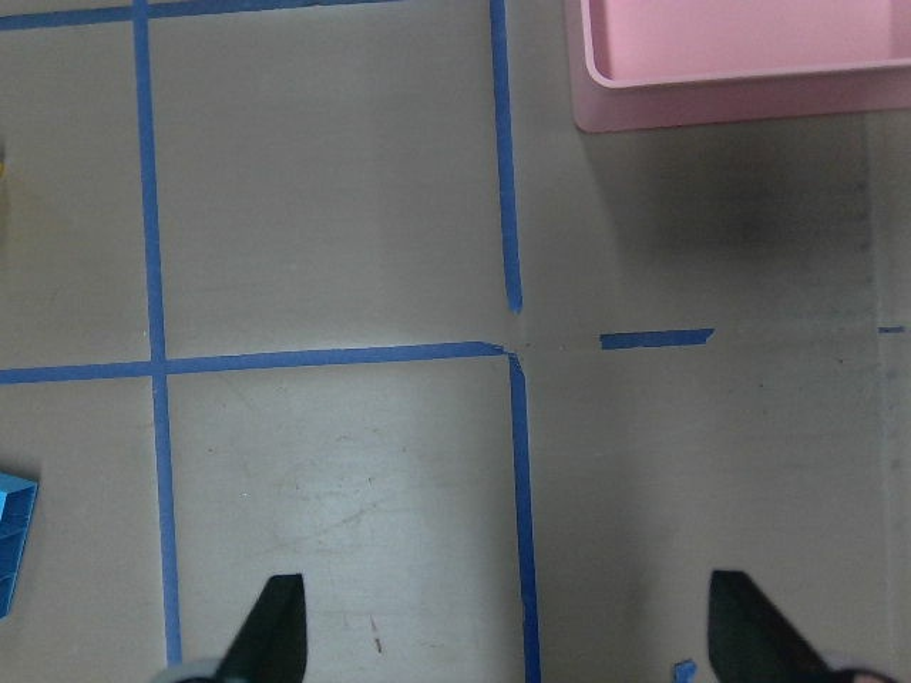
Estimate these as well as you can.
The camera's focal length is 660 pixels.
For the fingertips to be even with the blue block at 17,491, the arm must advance 268 mm.
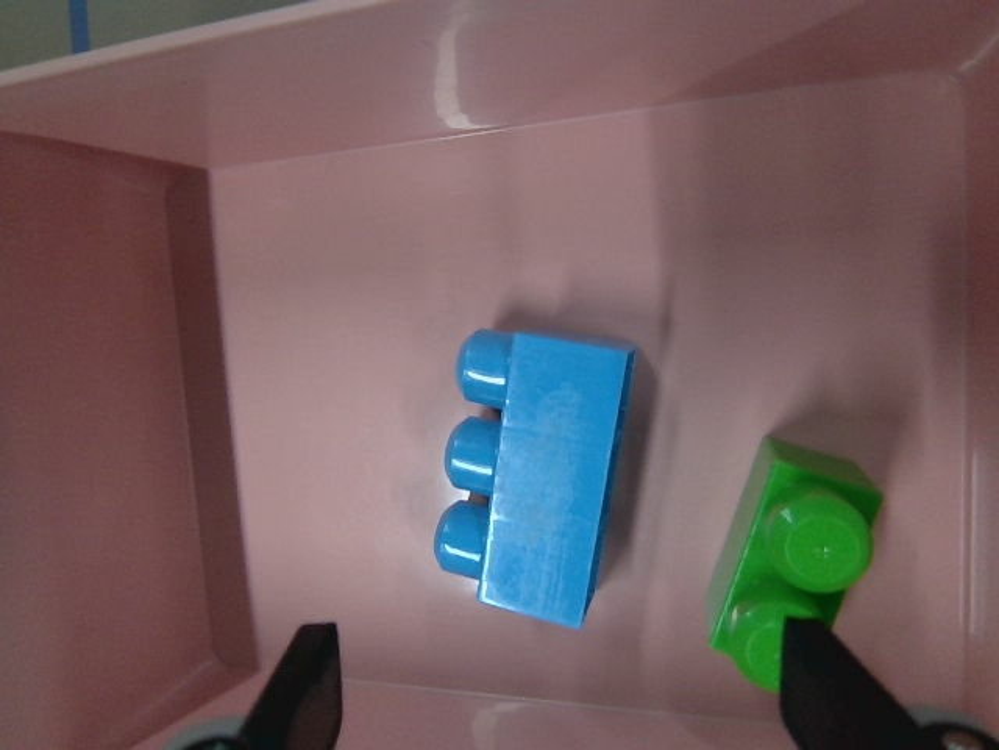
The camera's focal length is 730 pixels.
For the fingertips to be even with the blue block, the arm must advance 82 mm.
